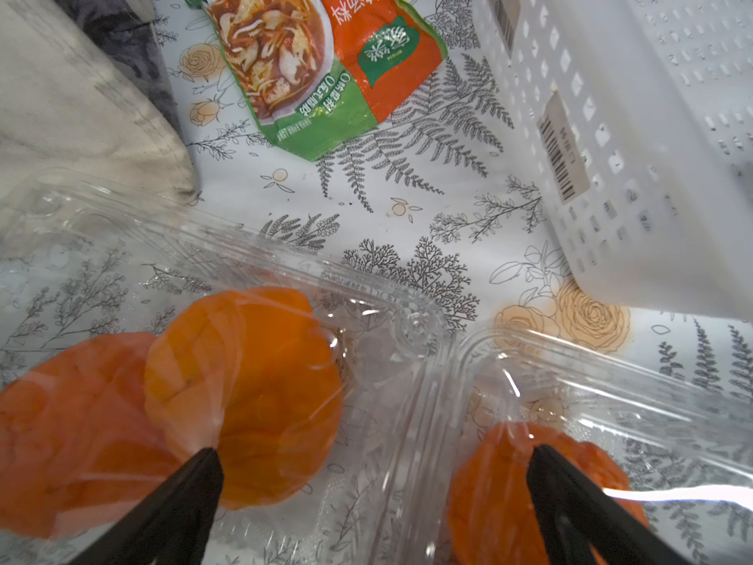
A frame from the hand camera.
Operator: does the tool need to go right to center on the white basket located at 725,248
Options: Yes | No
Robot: Yes
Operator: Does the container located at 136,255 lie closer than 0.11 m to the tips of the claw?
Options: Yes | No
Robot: No
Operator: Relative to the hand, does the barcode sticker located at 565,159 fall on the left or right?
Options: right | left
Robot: right
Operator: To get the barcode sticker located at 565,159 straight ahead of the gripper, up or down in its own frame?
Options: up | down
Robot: up
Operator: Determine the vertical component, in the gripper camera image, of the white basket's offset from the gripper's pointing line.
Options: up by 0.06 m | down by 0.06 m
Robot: up by 0.06 m
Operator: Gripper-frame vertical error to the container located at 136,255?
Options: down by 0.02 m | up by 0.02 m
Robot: up by 0.02 m
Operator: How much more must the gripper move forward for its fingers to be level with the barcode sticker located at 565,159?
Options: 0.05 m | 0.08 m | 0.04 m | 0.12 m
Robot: 0.08 m
